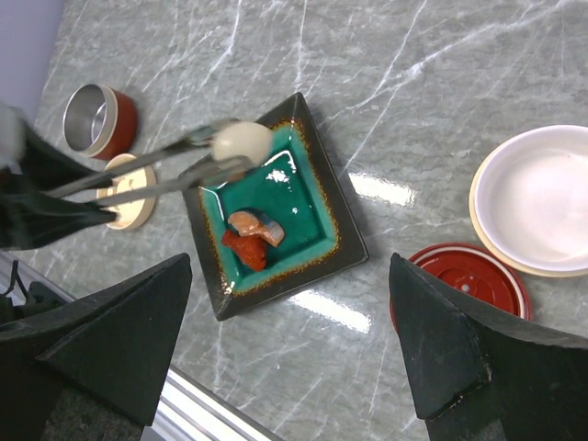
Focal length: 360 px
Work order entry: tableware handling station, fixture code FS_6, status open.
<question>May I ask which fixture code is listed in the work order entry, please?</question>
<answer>The fixture code listed is FS_6.</answer>
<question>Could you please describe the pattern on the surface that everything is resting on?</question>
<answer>It has a grey, marble-like pattern with pale, irregular veins.</answer>
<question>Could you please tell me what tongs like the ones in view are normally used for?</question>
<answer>They are normally used for gripping and moving food or other items without touching them by hand.</answer>
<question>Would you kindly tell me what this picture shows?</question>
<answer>It shows a top-down view of tongs holding a pale, rounded item above a square green dish with a dark rim, with other round dishes and containers nearby and dark gripper fingers at the bottom edge.</answer>
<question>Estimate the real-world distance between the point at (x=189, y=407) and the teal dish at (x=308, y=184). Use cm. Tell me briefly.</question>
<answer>They're about 33.3 cm apart.</answer>
